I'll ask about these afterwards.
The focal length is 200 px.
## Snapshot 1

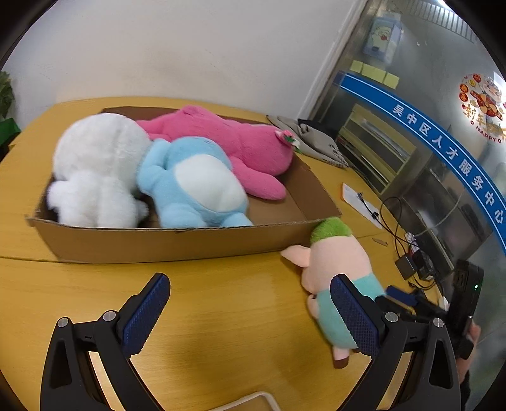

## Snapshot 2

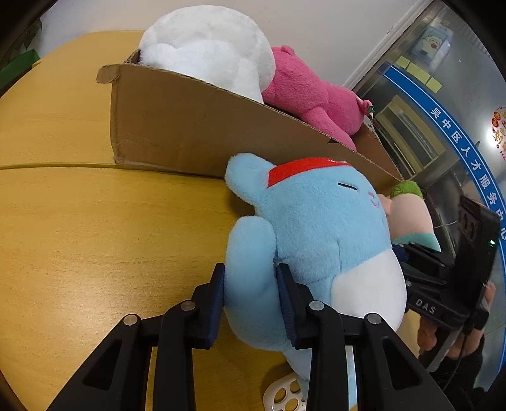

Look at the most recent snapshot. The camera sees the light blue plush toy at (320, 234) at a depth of 104 millimetres.
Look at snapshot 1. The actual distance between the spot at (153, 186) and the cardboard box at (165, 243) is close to 75 millimetres.
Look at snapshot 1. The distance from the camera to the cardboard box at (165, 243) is 198 millimetres.
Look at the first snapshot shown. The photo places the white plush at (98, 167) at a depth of 174 millimetres.
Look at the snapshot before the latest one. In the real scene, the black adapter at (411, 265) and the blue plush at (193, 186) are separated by 552 millimetres, point to point.
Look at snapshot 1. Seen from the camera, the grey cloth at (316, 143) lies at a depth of 725 millimetres.
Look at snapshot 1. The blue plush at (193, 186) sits 221 millimetres from the camera.
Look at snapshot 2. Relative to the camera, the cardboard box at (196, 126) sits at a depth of 125 millimetres.
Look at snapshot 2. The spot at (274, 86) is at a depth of 265 millimetres.
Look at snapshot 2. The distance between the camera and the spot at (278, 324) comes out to 91 millimetres.
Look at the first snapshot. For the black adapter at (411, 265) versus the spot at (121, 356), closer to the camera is the spot at (121, 356).
